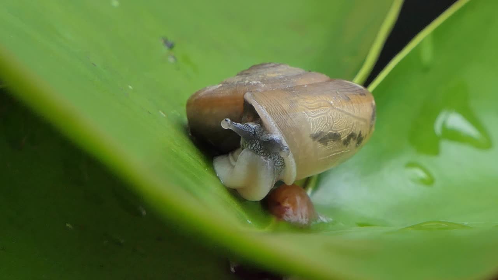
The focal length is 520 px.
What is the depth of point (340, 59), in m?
0.071
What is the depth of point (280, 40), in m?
0.071
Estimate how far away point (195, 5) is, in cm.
6.6
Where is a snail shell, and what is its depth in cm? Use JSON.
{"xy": [279, 124], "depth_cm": 5.3}
